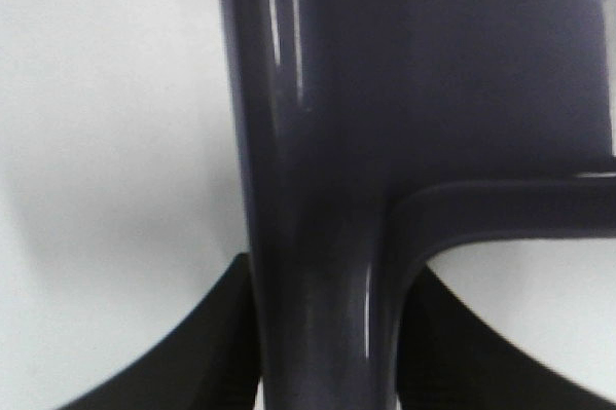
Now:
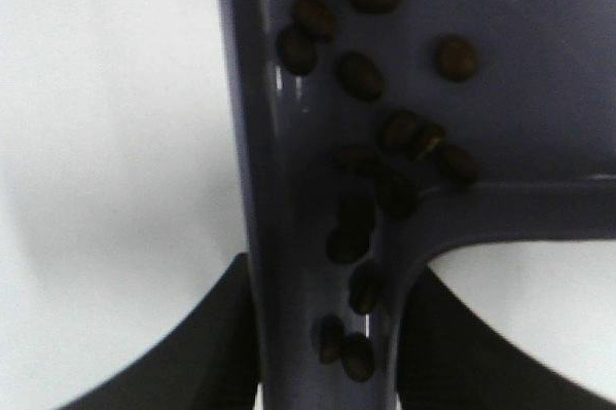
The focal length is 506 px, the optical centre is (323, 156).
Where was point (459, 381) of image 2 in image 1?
on the gripper
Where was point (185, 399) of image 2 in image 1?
on the gripper
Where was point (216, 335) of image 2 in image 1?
on the gripper
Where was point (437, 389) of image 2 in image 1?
on the gripper
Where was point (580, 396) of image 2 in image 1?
on the gripper
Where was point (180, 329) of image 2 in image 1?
on the gripper
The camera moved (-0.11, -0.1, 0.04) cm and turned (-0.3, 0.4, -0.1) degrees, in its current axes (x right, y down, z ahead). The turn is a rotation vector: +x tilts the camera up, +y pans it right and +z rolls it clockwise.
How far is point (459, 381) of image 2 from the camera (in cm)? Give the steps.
Same point in image 1: it moves with the camera, so can't triangulate
Depth by eye: about 6.9 cm
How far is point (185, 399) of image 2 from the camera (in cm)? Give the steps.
Same point in image 1: it moves with the camera, so can't triangulate
Depth by eye: about 6.5 cm
